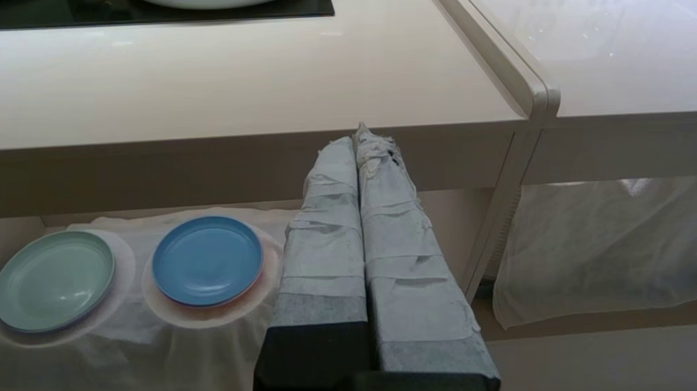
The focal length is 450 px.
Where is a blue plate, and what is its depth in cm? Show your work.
Location: (207, 255)
Opposite edges: (152, 261), (261, 261)
Span in pixels = 261 − 152 = 109 px
Actual span ≈ 19.3 cm
Depth = focal length × actual span / span in pixels = 450 × 19.3 / 109 = 79.7 cm
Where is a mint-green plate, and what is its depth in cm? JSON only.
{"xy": [54, 280], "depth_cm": 77.4}
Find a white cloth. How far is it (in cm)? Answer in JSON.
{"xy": [629, 244], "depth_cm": 76.5}
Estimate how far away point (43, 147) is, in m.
0.408
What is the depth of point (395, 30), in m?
0.585
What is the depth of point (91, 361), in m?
0.704
